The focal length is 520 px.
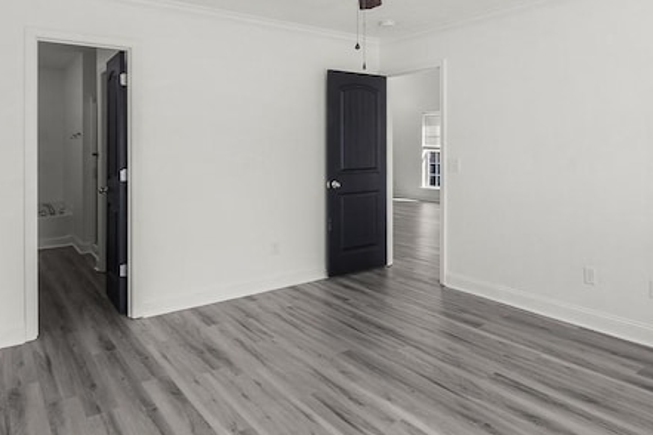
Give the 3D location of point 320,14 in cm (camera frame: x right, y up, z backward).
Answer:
(-5, 178, -440)

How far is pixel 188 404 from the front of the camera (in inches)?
110

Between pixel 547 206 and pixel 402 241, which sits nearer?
pixel 547 206

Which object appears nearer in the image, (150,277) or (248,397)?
(248,397)

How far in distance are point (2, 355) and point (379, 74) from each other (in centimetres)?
414

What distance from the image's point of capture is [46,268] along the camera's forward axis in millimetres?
5730

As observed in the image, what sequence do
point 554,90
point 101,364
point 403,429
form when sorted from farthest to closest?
point 554,90 → point 101,364 → point 403,429

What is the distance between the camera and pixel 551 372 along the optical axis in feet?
10.3

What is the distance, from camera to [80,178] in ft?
21.1

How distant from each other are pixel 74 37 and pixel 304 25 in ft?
6.70

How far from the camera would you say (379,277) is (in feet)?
17.5

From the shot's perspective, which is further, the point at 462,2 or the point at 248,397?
the point at 462,2

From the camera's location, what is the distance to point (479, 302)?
4.49 meters

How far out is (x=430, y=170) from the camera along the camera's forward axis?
11781 mm

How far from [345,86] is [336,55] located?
348 mm

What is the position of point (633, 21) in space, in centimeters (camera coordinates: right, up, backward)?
(209, 134, -340)

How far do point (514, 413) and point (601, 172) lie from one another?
197 centimetres

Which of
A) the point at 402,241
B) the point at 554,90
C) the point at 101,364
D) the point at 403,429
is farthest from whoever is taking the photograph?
the point at 402,241

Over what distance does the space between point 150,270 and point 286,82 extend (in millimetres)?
2093

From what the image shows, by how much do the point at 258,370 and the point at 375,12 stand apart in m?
3.03

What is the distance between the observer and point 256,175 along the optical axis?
473cm

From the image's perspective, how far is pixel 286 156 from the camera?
4906mm

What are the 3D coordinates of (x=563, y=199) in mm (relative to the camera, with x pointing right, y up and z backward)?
(1837, 148, -3965)
